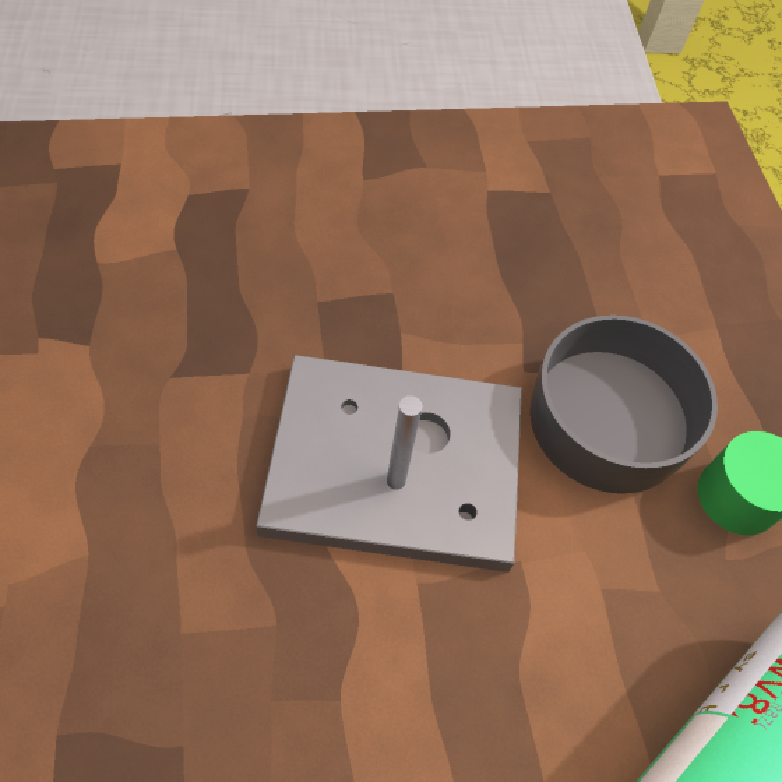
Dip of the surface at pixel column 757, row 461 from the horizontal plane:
0°
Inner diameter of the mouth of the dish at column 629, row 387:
6.6 cm
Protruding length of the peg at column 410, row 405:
5.8 cm
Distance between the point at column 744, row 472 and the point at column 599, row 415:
6.0 cm
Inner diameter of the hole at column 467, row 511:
0.7 cm
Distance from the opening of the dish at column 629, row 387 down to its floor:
2.3 cm
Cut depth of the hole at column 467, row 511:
0.9 cm
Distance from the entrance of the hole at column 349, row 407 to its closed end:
0.4 cm
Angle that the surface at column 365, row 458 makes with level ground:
0°
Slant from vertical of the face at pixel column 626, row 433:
90°
